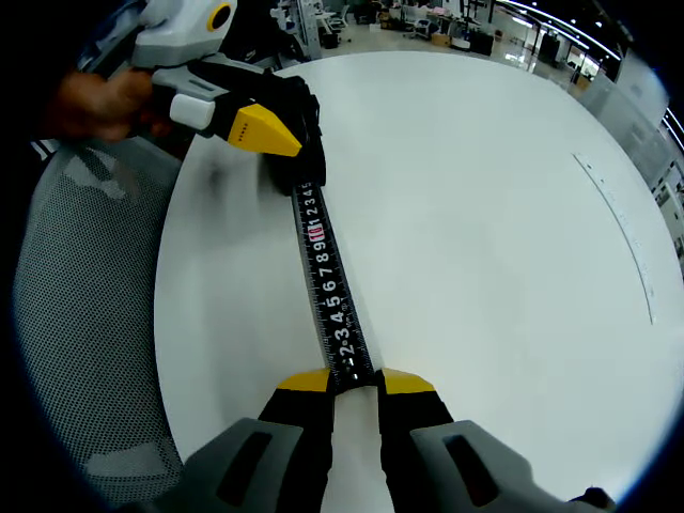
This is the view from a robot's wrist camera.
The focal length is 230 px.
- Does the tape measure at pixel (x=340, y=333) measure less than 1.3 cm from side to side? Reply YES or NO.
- NO
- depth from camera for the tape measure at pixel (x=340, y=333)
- 123 mm or so.
